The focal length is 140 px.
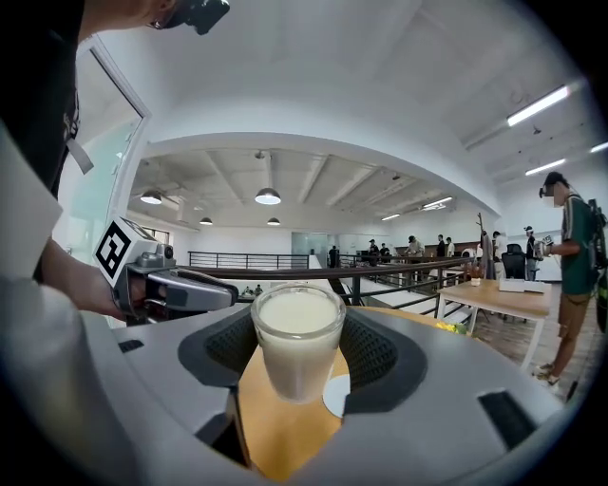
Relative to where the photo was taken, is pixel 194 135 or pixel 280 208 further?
pixel 280 208

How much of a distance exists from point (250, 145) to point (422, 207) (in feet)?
20.612

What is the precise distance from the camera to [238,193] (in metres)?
5.535

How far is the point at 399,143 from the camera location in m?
1.348

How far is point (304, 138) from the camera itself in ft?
3.805

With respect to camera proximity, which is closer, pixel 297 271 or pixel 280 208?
pixel 297 271

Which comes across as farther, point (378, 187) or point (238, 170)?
point (378, 187)

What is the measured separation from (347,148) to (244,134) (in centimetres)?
99.4

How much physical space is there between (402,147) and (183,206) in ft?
16.862

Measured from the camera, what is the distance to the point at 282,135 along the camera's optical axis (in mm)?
1118

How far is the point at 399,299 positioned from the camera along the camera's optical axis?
304.7cm

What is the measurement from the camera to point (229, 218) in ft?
20.767

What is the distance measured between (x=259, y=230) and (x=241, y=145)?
5711 mm

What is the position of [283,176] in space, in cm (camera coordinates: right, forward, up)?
(-63.2, 462.0, 212.7)

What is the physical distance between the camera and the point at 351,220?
22.648 ft

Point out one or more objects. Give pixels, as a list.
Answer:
- cup [296, 346]

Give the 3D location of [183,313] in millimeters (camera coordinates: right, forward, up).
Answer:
(-131, 121, -83)

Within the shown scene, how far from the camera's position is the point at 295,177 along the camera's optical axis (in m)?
4.766
